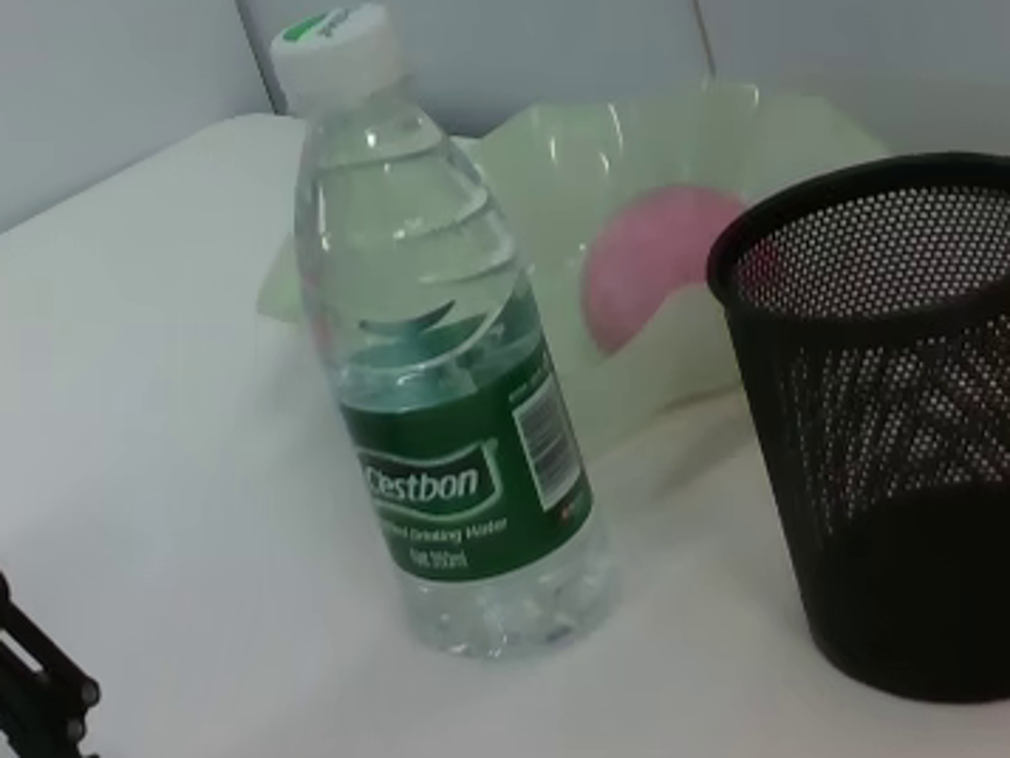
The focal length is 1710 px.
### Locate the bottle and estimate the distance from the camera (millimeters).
(x=439, y=360), 434 mm

